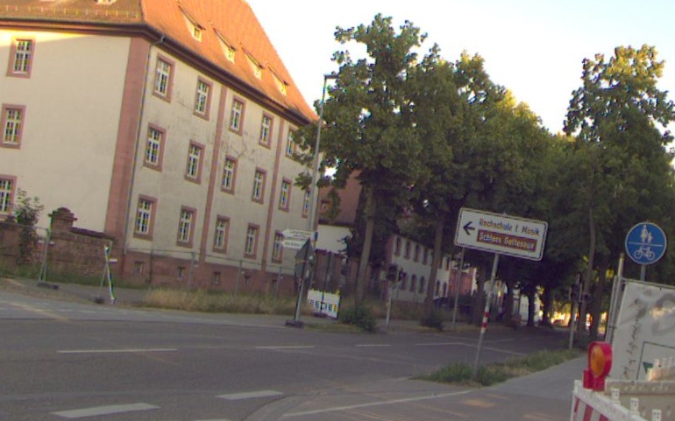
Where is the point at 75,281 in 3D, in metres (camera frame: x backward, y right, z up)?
(-36.27, -10.49, -2.82)

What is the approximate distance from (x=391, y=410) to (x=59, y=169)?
34.5 meters

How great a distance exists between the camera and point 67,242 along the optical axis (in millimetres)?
37700

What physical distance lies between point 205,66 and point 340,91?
12952mm

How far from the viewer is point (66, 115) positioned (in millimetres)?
42730

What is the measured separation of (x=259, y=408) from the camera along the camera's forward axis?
10225 mm

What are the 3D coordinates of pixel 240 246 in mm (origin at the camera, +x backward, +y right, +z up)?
(-52137, -5606, -2129)

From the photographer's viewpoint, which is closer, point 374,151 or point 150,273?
point 374,151

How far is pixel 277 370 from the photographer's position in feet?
48.0

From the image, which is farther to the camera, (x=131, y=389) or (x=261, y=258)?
(x=261, y=258)

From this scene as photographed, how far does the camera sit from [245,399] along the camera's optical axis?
10518 mm

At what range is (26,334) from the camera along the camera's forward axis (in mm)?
15353

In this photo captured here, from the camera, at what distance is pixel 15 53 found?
4443 centimetres

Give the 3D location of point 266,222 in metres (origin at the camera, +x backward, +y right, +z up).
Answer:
(-54.92, -4.31, -0.78)

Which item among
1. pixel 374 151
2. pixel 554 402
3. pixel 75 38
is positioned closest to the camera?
pixel 554 402

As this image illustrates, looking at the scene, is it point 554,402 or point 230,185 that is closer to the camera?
point 554,402

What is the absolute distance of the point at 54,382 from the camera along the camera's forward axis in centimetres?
991

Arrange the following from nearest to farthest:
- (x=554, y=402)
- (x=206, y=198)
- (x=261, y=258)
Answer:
1. (x=554, y=402)
2. (x=206, y=198)
3. (x=261, y=258)

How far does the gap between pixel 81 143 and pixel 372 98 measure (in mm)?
15194

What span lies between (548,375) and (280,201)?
3651cm

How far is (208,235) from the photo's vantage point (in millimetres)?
48532

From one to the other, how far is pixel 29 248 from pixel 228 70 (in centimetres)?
1582

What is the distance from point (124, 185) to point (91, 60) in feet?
19.6
